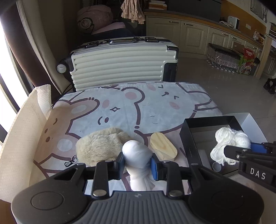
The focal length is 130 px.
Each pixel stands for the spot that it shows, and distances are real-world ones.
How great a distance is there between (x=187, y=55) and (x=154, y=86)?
43.01 inches

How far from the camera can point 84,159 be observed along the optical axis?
289 mm

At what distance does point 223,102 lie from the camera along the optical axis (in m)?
0.768

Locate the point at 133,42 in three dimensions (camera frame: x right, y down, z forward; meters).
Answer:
(-0.018, -0.357, 0.465)

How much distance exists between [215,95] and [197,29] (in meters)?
0.844

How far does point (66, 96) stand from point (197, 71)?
1.115m

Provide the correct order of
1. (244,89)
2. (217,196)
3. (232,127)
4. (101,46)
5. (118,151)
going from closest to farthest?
(217,196)
(118,151)
(232,127)
(101,46)
(244,89)

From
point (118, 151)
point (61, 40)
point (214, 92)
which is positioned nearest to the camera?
point (118, 151)

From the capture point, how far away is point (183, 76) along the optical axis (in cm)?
97.9

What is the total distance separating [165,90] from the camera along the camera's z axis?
531mm

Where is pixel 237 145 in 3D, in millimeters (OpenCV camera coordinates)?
(142, 28, 143)

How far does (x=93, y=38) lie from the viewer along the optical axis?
1.881ft

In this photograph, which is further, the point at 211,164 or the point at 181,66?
the point at 181,66

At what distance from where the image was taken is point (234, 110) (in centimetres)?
71.9

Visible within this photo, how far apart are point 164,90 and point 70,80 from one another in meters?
0.452

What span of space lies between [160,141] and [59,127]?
36.7 centimetres

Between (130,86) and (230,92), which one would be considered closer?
(130,86)

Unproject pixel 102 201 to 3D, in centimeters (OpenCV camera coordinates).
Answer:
(-1.7, 3.7, 5.4)

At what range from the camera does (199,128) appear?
0.373 metres

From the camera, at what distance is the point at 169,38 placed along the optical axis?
1102 millimetres

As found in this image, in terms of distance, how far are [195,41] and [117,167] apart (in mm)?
1561

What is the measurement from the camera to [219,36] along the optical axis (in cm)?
102.0

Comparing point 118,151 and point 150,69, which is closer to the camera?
point 118,151
